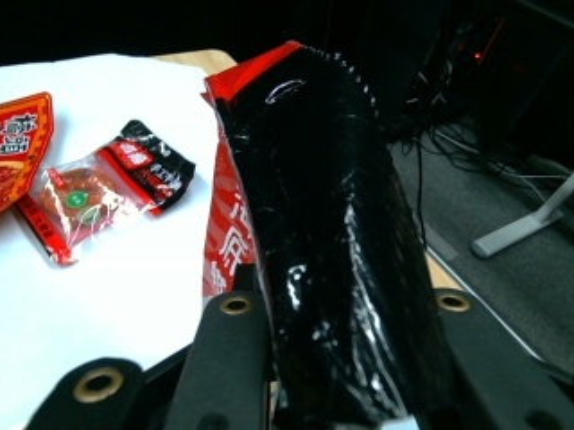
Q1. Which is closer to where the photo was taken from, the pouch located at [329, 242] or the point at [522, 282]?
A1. Looks like the pouch located at [329, 242].

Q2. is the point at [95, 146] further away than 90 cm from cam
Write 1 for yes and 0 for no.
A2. 0

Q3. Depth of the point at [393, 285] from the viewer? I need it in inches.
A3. It's about 2.4 in away.

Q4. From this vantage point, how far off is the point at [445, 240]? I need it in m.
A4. 1.389 m or so.

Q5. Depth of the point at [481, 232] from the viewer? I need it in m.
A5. 1.455 m.

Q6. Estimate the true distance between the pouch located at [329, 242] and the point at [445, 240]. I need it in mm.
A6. About 1441 mm.

